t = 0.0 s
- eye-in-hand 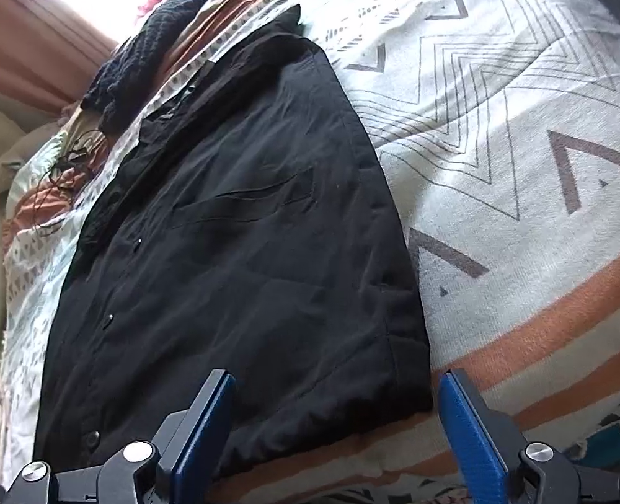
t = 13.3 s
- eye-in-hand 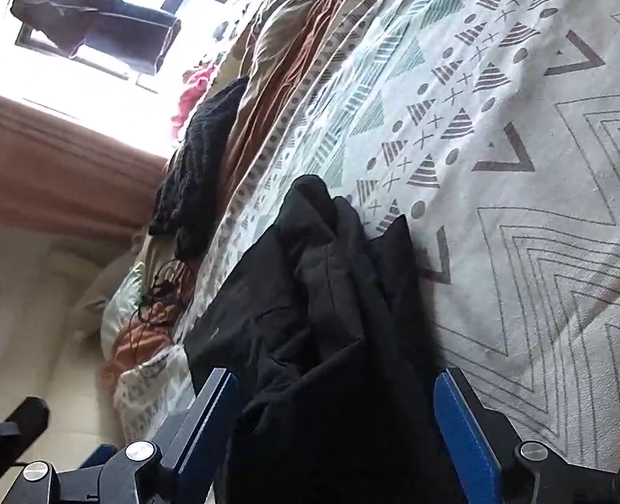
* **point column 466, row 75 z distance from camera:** 10.6 inches
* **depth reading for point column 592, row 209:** 5.4 inches
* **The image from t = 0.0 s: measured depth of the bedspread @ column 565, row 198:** 4.9 inches
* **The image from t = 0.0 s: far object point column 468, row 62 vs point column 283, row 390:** point column 468, row 62
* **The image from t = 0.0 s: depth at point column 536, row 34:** 6.8 inches
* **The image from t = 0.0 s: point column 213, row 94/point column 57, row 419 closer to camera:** point column 57, row 419
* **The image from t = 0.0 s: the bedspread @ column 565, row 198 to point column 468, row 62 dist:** 4.9 inches
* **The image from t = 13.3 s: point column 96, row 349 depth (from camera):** 55.2 inches
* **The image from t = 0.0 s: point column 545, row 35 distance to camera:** 6.6 inches
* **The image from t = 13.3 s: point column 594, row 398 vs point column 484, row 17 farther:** point column 484, row 17
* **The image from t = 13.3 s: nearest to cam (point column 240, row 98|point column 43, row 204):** point column 240, row 98
